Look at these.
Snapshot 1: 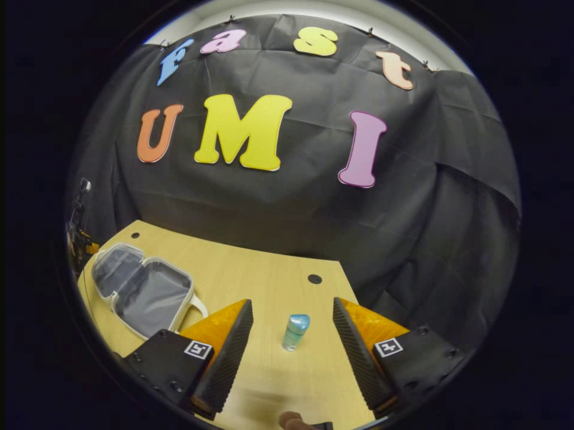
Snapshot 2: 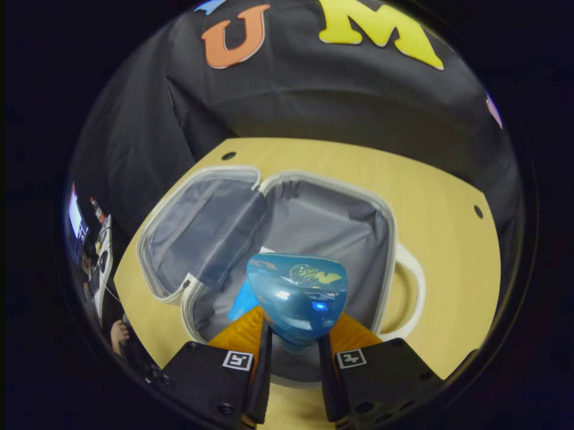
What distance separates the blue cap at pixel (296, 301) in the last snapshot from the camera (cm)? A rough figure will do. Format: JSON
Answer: {"estimate_cm": 9}
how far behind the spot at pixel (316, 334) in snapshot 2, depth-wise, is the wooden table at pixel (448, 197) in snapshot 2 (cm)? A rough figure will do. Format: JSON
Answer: {"estimate_cm": 27}
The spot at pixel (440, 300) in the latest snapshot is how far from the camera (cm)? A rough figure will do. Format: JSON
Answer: {"estimate_cm": 20}
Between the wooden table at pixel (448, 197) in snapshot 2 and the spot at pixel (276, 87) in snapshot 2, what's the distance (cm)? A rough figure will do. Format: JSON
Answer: {"estimate_cm": 55}
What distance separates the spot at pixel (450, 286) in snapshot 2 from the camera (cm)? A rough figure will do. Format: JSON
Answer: {"estimate_cm": 22}
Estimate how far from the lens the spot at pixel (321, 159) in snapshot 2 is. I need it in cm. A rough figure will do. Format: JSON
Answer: {"estimate_cm": 49}
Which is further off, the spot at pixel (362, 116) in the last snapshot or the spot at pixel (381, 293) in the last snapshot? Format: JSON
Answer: {"estimate": "spot at pixel (362, 116) in the last snapshot"}
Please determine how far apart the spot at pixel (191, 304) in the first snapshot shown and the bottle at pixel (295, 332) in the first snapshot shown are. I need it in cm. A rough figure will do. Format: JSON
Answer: {"estimate_cm": 29}
